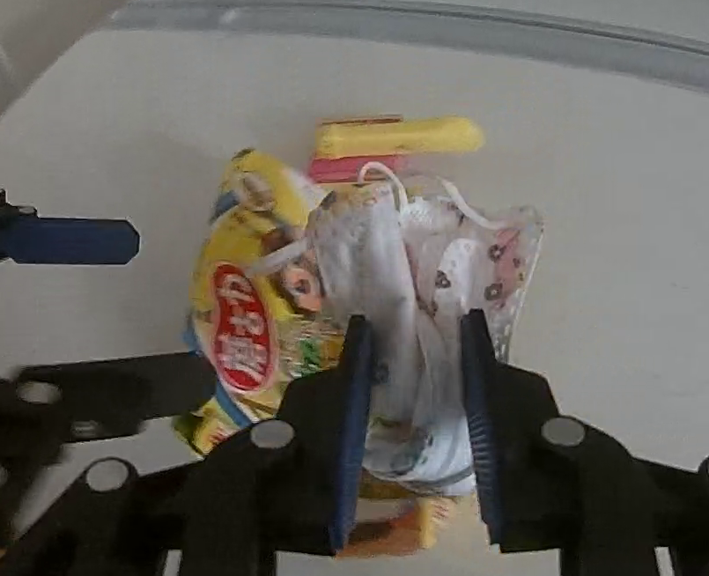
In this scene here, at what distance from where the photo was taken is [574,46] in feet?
0.924

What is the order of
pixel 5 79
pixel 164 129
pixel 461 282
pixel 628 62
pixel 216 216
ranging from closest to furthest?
pixel 461 282, pixel 216 216, pixel 628 62, pixel 164 129, pixel 5 79

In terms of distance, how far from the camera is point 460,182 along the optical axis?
246mm

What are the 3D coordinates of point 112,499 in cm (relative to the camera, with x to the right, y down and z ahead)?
(-3.5, 3.2, 6.8)

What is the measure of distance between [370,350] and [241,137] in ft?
0.721

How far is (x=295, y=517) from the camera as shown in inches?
2.83

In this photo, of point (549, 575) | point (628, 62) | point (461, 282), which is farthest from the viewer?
point (628, 62)

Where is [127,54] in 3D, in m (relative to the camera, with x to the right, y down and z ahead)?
(-0.199, -0.189, 0.398)

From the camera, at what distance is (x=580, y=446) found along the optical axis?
0.075 metres

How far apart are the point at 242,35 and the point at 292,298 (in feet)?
0.926

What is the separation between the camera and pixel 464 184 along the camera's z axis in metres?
0.244

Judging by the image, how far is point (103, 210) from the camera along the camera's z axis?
0.964 feet

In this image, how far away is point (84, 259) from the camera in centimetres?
19.2

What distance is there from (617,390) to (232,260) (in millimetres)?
143

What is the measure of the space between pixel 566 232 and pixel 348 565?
160 mm

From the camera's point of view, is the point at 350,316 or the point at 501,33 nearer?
the point at 350,316

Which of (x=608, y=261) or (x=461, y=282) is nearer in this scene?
(x=461, y=282)

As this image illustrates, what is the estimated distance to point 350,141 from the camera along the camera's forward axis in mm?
248

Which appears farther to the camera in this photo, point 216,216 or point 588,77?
point 588,77

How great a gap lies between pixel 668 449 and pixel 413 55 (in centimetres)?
26.1

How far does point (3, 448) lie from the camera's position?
8.6 centimetres

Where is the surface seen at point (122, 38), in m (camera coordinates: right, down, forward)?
(-0.218, -0.215, 0.420)

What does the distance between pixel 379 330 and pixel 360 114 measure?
19.5 centimetres
